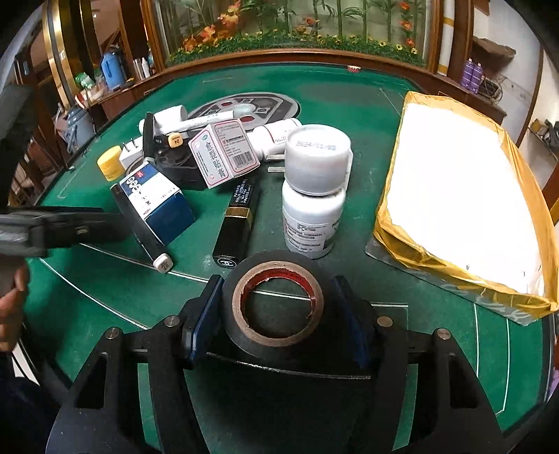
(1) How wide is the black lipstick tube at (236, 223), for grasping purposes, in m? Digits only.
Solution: 0.021
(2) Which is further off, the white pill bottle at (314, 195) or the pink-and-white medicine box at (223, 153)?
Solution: pink-and-white medicine box
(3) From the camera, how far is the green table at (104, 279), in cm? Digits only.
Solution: 13.8
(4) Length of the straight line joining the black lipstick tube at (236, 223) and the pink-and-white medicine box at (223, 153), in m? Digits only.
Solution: 0.052
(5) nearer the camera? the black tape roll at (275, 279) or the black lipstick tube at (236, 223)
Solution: black tape roll
